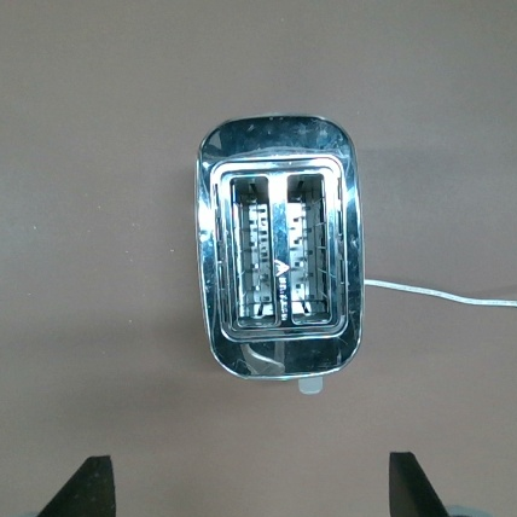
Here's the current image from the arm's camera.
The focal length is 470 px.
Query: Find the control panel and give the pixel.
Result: not in this picture
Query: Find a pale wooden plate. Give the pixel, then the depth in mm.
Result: pale wooden plate not visible
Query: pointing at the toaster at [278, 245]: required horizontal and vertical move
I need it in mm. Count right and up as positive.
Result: [+9, +70]
